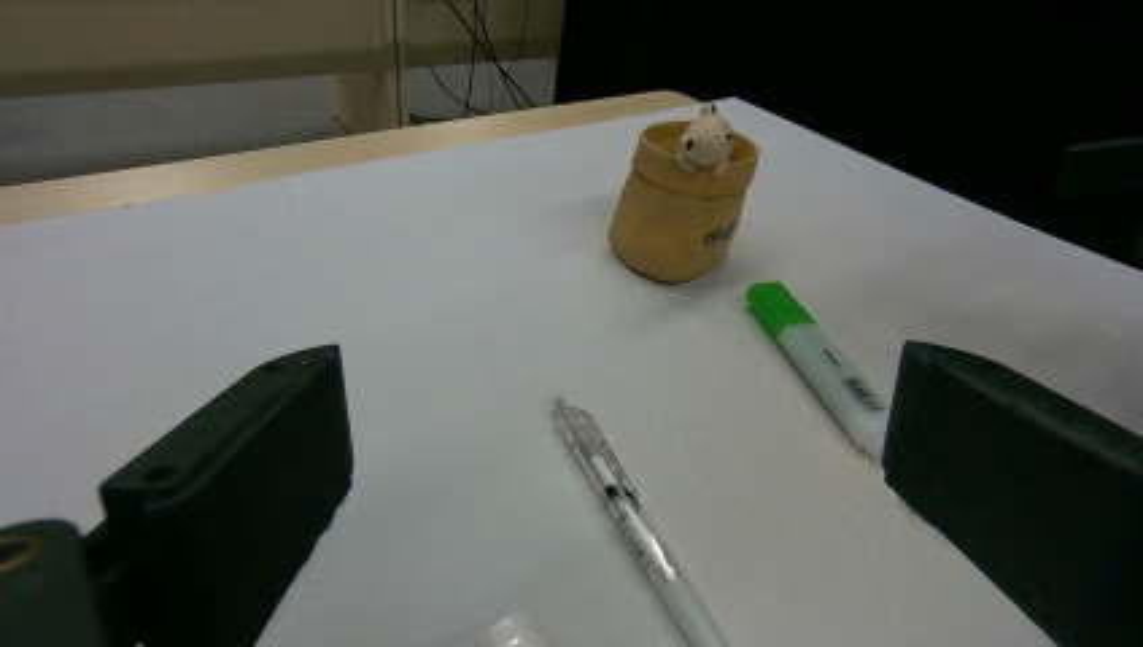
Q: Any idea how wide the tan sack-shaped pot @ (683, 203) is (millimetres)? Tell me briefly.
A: Around 69 mm, I'd say.
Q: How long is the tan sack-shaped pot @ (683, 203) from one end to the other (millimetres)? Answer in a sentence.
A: I'd guess 103 mm.
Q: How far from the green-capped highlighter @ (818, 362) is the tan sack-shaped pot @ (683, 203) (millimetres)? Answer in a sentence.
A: I'd say 112 mm.
